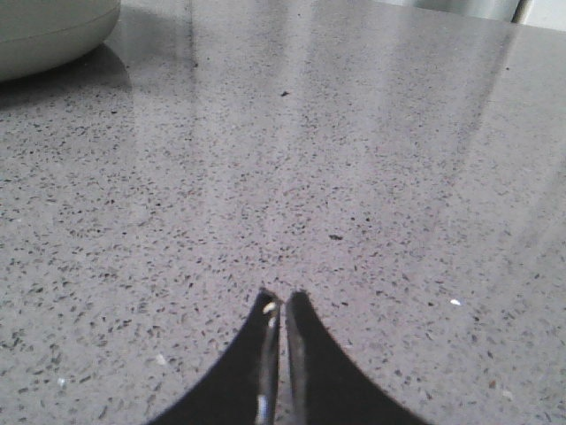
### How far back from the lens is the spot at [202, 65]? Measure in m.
Approx. 0.346 m

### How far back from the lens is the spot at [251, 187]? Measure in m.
Approx. 0.223 m

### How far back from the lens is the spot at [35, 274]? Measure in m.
Approx. 0.165 m

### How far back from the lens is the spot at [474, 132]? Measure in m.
Approx. 0.301 m

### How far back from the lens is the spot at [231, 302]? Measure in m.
Approx. 0.164 m

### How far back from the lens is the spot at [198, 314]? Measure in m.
Approx. 0.158 m

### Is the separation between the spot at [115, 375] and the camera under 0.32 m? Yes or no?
Yes

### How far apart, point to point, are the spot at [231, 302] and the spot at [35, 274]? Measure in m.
Approx. 0.075 m

